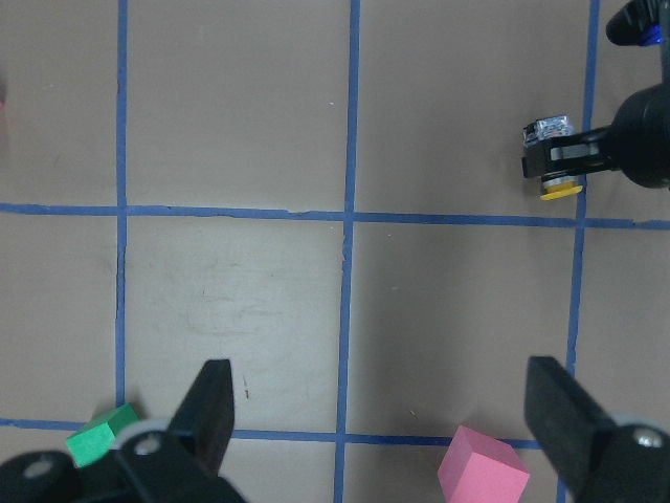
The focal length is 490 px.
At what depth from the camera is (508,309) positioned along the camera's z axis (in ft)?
1.681

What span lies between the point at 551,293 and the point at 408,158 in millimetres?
204

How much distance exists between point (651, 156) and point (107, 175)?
1.603 feet

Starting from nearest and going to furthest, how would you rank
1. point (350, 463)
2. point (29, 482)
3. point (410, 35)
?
point (29, 482) → point (410, 35) → point (350, 463)

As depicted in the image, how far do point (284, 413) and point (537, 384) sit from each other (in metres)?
0.430

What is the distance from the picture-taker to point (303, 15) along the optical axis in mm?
496

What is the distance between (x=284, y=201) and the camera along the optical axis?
0.509 metres

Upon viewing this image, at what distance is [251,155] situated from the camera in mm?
506

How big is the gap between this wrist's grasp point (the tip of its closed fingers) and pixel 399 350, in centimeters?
36.8

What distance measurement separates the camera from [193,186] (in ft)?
1.673

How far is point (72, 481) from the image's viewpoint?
95 mm

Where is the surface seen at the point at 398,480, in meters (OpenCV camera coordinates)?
(0.059, 0.248, 0.527)

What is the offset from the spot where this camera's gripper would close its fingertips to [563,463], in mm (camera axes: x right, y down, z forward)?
(42, 13, -41)

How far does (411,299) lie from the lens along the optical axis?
1.685ft

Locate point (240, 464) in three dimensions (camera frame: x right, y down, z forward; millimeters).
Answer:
(-112, 232, 529)

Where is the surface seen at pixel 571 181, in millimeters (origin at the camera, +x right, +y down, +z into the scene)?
(221, -66, 475)

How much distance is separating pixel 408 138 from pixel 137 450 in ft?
1.466

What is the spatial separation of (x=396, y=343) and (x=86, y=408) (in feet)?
1.122

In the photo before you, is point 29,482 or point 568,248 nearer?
point 29,482

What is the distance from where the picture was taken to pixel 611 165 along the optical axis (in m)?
0.402

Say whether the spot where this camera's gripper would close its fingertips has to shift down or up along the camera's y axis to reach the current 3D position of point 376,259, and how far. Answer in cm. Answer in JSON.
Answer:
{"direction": "up", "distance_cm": 2.9}

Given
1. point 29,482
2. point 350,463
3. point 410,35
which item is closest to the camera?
point 29,482

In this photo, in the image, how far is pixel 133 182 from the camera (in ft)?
1.676

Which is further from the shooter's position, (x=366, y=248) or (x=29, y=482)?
(x=366, y=248)

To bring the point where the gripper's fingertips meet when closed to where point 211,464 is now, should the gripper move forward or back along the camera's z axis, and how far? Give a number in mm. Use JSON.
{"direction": "back", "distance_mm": 38}

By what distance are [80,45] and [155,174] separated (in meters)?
0.152
